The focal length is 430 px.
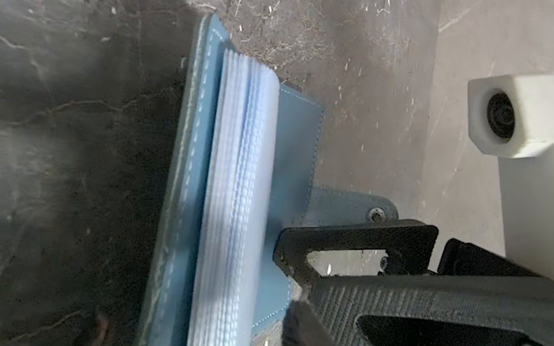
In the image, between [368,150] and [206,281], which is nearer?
[206,281]

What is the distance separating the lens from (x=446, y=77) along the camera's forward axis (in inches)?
31.21

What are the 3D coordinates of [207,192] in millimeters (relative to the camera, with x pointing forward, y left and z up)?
(105, 18, -4)

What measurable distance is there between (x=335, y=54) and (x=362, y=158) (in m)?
0.12

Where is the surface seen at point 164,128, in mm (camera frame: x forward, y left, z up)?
(130, 35, 13)

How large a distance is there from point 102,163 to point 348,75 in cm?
22.5

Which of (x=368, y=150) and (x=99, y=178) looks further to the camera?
(x=368, y=150)

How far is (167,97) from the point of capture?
0.13 m

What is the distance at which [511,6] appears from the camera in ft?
2.49

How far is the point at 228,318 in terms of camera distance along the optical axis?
11.2cm

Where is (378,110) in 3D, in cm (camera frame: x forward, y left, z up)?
(40.5, -8.8, 5.6)

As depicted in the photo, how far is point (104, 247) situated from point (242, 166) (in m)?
0.04

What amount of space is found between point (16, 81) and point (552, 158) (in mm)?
190

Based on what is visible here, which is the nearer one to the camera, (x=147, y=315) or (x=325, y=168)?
(x=147, y=315)

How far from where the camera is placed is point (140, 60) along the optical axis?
0.12m

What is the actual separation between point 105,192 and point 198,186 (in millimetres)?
29

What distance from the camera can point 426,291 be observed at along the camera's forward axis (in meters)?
0.15

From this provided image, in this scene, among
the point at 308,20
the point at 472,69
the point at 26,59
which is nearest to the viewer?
the point at 26,59

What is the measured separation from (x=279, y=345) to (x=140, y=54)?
182mm

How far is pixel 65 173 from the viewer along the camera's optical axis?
0.323ft

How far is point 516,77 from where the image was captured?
18.3 cm

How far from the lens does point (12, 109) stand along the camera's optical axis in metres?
0.08

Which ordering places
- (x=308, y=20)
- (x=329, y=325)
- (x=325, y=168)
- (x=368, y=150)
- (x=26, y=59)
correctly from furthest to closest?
(x=368, y=150), (x=325, y=168), (x=308, y=20), (x=329, y=325), (x=26, y=59)
